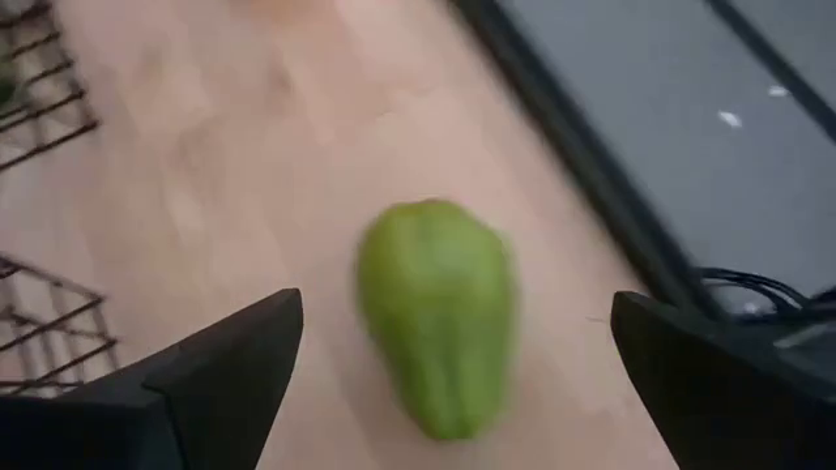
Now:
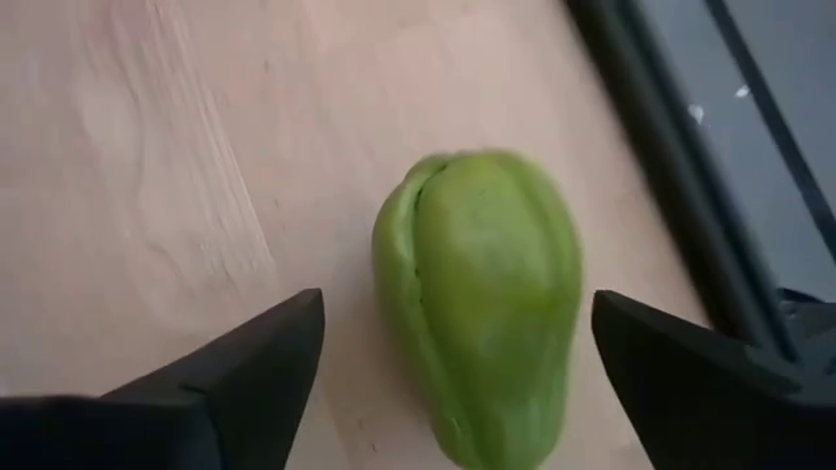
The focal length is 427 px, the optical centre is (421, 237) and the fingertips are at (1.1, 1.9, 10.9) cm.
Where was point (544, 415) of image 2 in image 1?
[484, 383]
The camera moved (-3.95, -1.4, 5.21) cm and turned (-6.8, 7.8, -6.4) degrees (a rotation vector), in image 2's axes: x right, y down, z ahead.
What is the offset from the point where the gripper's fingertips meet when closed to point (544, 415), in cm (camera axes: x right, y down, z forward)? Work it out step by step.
Same point in image 1: (484, 383)
Lens distortion: small
Corrected for the turn = (484, 383) rotated by (6.8, -7.8, 6.4) degrees = (411, 330)
Parallax in x = 411 - 544 = -133 px
Pixels from centre = 411 - 421 = -10 px
Depth = (focal length · move right - pixels from centre · move ahead) / parallax = (427 · (-3.95) - (-10) · 5.21) / (-133) = (-1686.65 - (-52.1)) / (-133) = -1634.55 / (-133) = 12.3 cm
Right of the camera = (x - centre x) · depth / focal length = (544 - 421) · 12.3 / 427 = 3.5 cm
Down from the camera = (y - centre y) · depth / focal length = (415 - 237) · 12.3 / 427 = 5.1 cm
Offset = (right, down, depth) - fingertips = (3.5, 5.1, 12.3) - (1.1, 1.9, 10.9) = (2.4, 3.2, 1.4) cm
Between the fingers? no
